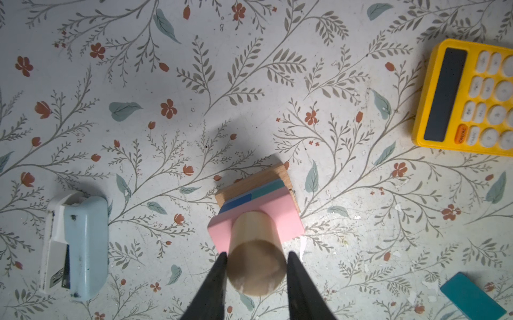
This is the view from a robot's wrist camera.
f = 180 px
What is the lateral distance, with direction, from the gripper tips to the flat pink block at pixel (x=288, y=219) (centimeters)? right 2.2cm
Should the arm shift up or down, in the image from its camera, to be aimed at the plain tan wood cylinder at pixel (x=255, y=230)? up
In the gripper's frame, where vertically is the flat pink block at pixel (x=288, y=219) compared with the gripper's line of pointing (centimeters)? up 0.3cm
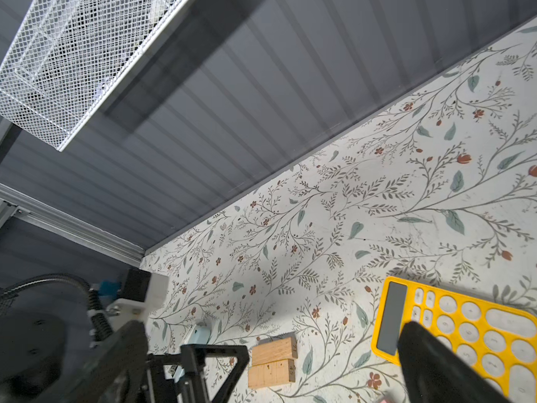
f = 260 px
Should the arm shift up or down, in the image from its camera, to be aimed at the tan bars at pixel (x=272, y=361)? down
